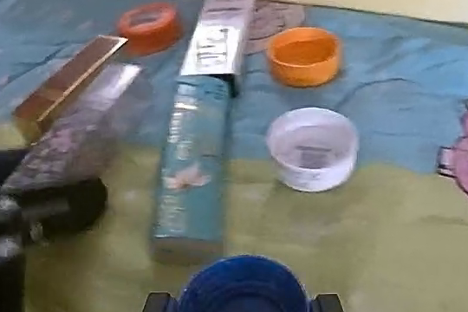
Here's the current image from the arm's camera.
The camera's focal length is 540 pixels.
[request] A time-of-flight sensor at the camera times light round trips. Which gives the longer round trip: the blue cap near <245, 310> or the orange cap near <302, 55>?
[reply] the orange cap
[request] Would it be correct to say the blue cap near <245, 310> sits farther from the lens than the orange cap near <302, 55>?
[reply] no
